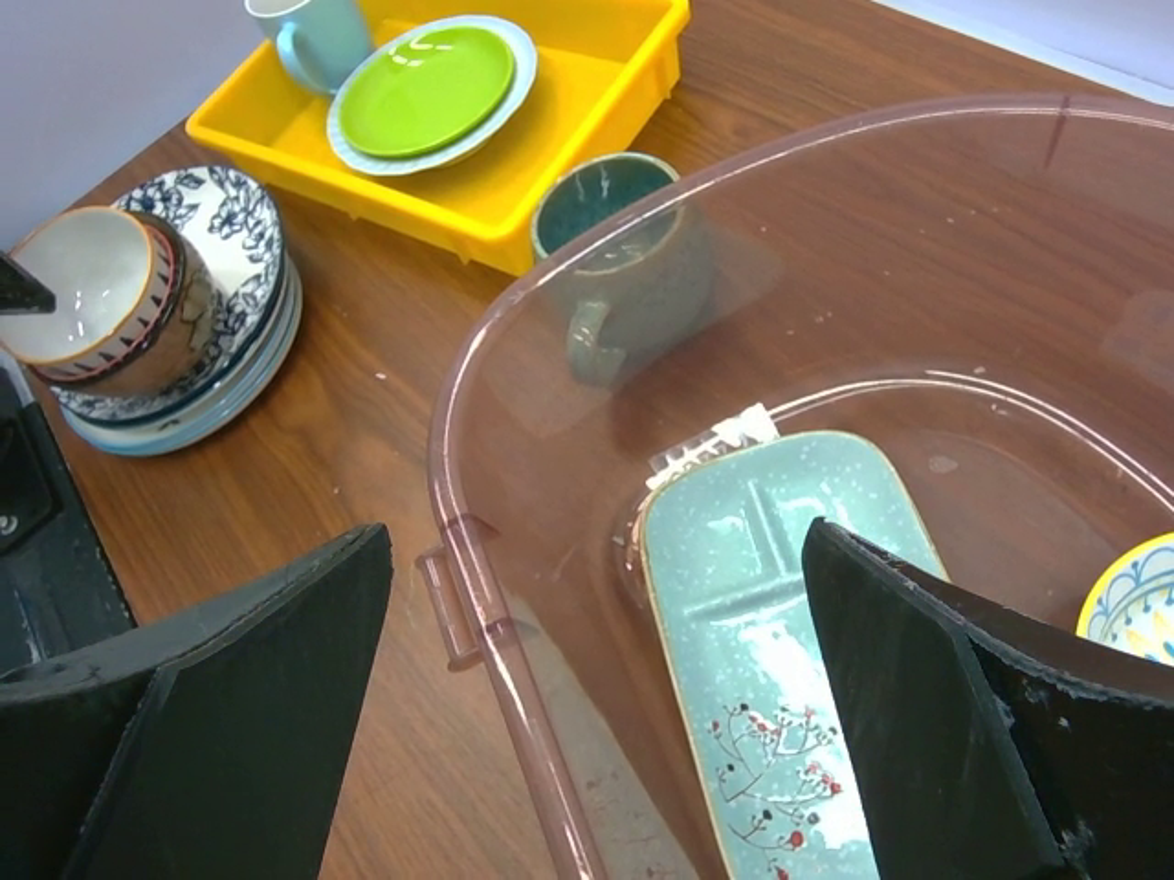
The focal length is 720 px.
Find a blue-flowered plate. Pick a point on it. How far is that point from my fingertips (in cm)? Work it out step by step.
Where the fingertips would meet: at (594, 538), depth ≈ 14.9 cm
Blue-flowered plate: at (516, 37), depth ≈ 57.4 cm
Ahead = object depth − fingertip depth = 57.4 − 14.9 = 42.5 cm
Right of the fingertips ≈ -6.7 cm
Down from the fingertips ≈ -35.0 cm
Straight-line distance = √(ahead² + right² + down²) = √(42.5² + (-6.7)² + (-35.0)²) = 55.5 cm
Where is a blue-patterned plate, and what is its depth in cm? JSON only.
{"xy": [727, 523], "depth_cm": 38.1}
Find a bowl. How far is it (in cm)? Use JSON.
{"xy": [1127, 615], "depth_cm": 28.8}
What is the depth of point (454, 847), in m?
0.362
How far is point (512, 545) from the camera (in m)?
0.286
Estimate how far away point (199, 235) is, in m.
0.558
